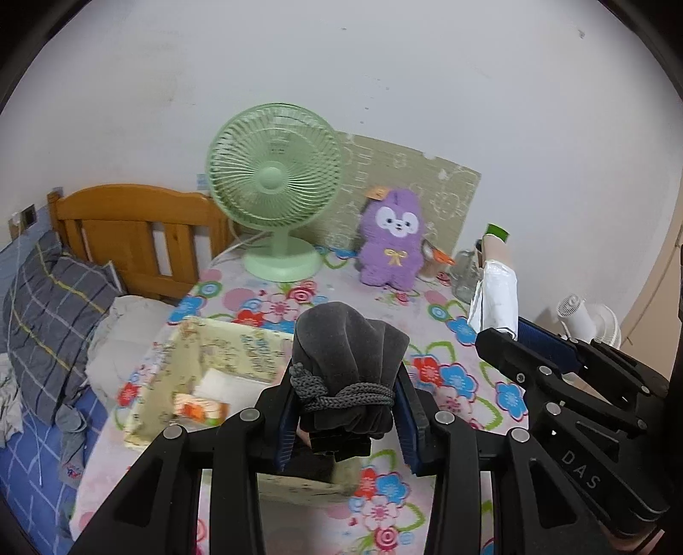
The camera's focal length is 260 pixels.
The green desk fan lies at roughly 0.323 meters from the camera.
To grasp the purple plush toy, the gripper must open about 0.117 meters.
